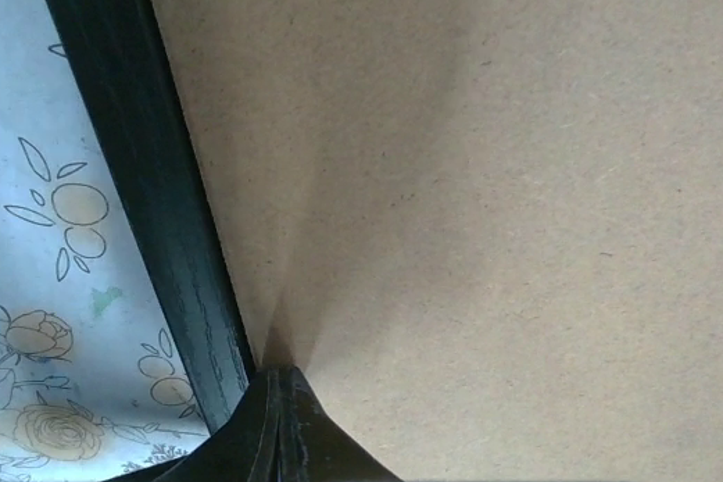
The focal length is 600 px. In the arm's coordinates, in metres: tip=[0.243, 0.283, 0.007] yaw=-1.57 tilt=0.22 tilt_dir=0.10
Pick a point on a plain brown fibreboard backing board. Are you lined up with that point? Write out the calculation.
Plain brown fibreboard backing board: pixel (551, 245)
Where the gripper would land: (281, 371)
Gap right in the picture ≈ 0.057 m
Gap up in the picture ≈ 0.038 m
Picture right, in the arm's axes = (cos(yaw), sin(yaw)) = (cos(-1.57), sin(-1.57)) = (0.001, -1.000)
Picture up, in the arm's axes = (-sin(yaw), cos(yaw)) = (1.000, 0.001)
Move = gap right × picture right + gap up × picture up = 0.057 × (0.001, -1.000) + 0.038 × (1.000, 0.001) = (0.038, -0.057) m
Target = tip + move = (0.243, 0.283) + (0.038, -0.057) = (0.281, 0.226) m
Distance to move = √(0.038² + (-0.057)²) = 0.069 m
Lined up (within 0.02 m)? 0.069 ≥ 0.02, so no
